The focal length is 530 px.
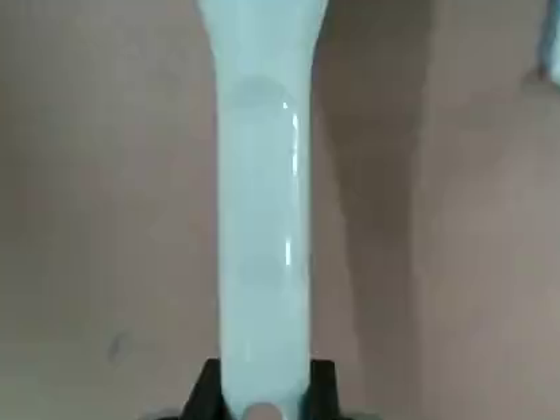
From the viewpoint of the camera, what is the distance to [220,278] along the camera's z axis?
0.13m

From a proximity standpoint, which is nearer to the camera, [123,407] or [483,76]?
[483,76]

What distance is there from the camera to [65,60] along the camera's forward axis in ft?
0.59

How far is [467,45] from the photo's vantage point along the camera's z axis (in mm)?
164

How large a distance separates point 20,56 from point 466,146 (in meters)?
0.15

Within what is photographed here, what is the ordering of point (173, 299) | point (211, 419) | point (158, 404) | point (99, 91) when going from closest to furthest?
point (211, 419), point (99, 91), point (173, 299), point (158, 404)

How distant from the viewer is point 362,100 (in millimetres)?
177

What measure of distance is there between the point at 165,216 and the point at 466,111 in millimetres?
115

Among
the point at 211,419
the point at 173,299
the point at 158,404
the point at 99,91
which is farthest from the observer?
the point at 158,404

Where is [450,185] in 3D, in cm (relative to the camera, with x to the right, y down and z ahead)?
(6.0, -0.9, 18.4)

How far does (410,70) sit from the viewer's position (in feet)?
0.56

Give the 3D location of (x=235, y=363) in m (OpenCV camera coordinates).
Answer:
(-0.011, 0.038, 0.129)

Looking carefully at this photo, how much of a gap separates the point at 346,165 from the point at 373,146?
12 millimetres

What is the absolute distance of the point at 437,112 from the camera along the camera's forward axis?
17.4cm

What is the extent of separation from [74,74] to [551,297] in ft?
0.63

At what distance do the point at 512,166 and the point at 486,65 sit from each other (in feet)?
0.12

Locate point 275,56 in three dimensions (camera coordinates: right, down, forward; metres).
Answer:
(-0.001, -0.035, 0.121)

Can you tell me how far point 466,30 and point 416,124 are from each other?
3.3 cm

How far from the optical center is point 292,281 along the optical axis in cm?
12.7

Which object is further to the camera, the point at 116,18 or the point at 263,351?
the point at 116,18

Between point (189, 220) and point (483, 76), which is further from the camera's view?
point (189, 220)

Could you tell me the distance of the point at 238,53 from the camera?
0.400ft

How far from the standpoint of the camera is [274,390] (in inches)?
5.06
